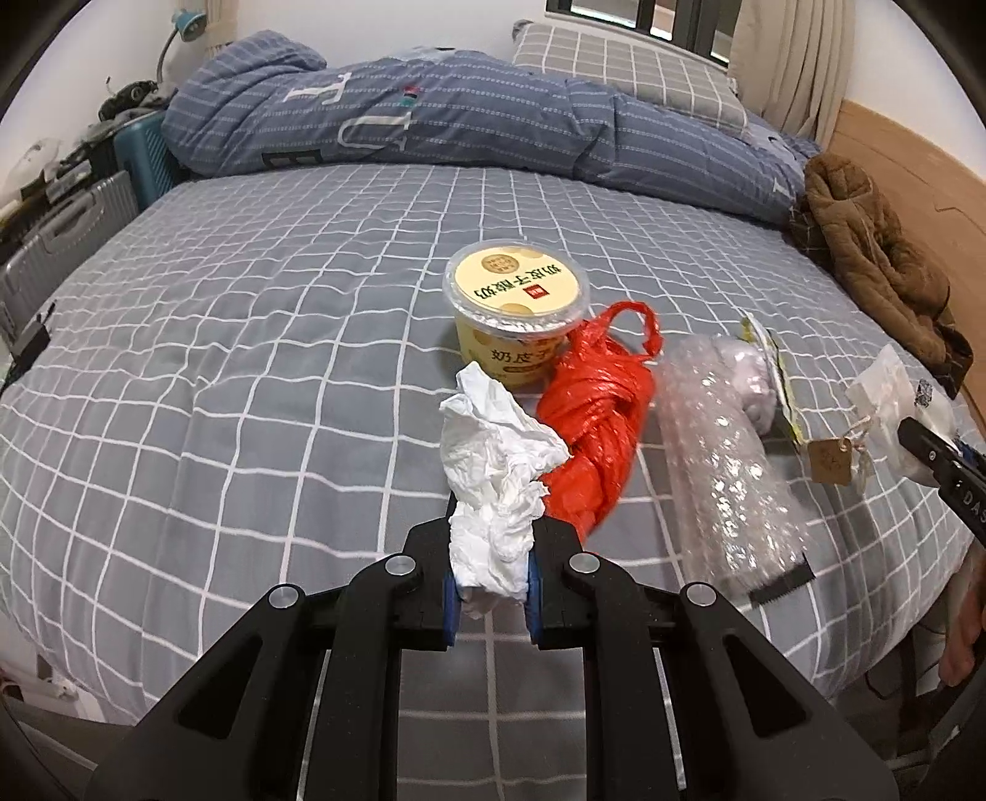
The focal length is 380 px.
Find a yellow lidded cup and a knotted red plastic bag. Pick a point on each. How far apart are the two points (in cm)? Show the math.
Yellow lidded cup: pixel (516, 309), depth ≈ 19.5 cm
Knotted red plastic bag: pixel (595, 413), depth ≈ 17.8 cm
Difference in the image plane ≈ 6.6 cm
Depth difference = 19.5 - 17.8 = 1.7 cm
Straight-line distance = √(difference in the image plane² + depth difference²) = √(6.6² + 1.7²) = 6.8 cm
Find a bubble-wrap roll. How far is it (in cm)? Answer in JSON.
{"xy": [728, 469], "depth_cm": 15.3}
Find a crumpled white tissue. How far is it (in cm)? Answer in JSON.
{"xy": [497, 469], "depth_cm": 11.0}
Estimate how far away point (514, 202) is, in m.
0.51
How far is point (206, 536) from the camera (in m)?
0.15
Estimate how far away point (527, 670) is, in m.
0.13
